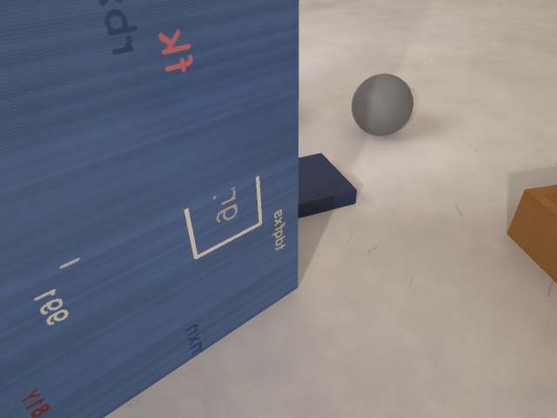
Query: depth of the ball at (382,104)
Report lengths in millimetres. Number only.
Result: 269
Query: Is the spot at pixel (502,79) or the spot at pixel (78,63) the nearer one?
Result: spot at pixel (78,63)
Query: Order the spot at pixel (263,37) and the spot at pixel (285,238) by distance to the camera: which is closest?
Result: spot at pixel (263,37)
Query: Camera-wise, the spot at pixel (521,232) or the spot at pixel (3,254), which is closer?
Result: spot at pixel (3,254)
Query: Not the pixel distance, the real one: how far is the spot at pixel (502,79) from the ball at (382,104), in millimetres? Number only.
Result: 191
Query: The spot at pixel (104,378) is less than 90 mm from camera, true?
Result: no
Query: I want to know how far the spot at pixel (285,238) is from the spot at pixel (263,37). Report lengths in millimetres. Number only.
Result: 76
